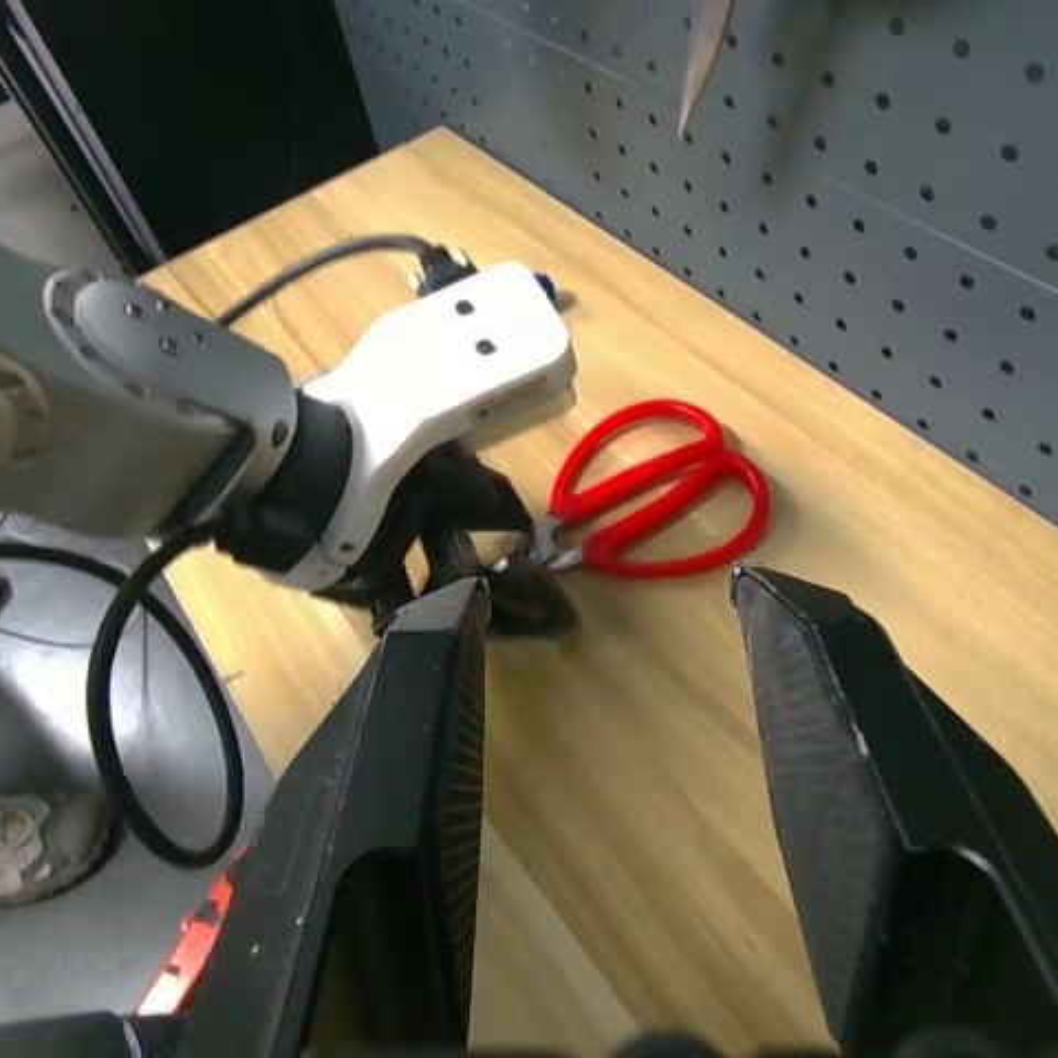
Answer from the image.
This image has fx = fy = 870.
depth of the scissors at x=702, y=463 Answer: It's 387 mm away.
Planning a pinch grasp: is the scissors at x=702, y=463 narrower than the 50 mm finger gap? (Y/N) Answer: N
